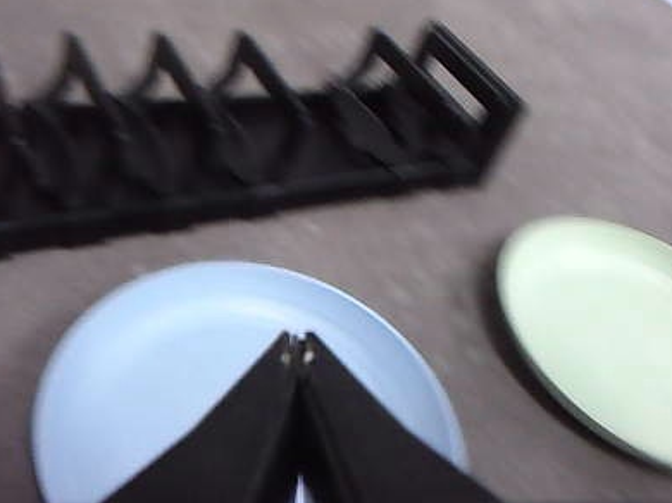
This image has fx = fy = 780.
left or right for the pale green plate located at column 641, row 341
Right.
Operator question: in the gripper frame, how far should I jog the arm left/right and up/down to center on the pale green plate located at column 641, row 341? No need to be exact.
22 centimetres to the right, then 19 centimetres down.
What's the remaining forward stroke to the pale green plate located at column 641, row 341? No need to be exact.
About 33 centimetres.
